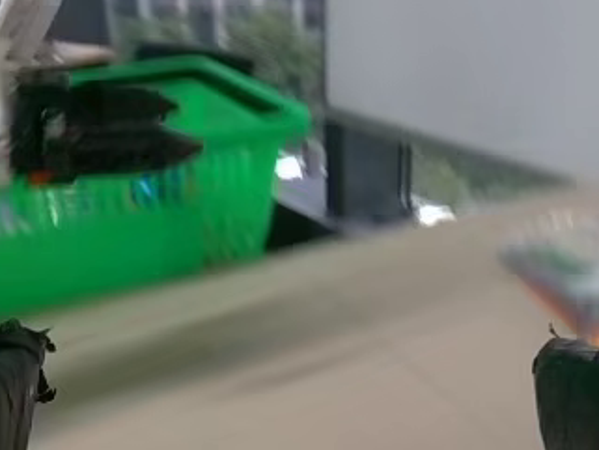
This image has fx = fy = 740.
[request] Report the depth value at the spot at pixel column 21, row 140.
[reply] 36.1 cm
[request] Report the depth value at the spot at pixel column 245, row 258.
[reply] 60.4 cm
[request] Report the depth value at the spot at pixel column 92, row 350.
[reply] 48.2 cm
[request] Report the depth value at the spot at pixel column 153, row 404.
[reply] 42.5 cm
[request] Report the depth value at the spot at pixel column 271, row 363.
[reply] 46.7 cm
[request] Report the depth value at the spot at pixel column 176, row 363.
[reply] 46.7 cm
